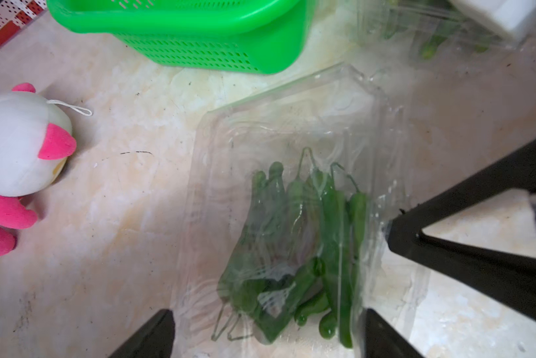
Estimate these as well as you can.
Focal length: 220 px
Q1. After a top-bottom mirror of this image, would the part of the green basket located at [180, 32] sit in the right or left half?
A1. left

Q2. Cropping away the half of the image with the pink-and-white plush located at [17, 146], which half would be kept, right or left?
A2. right

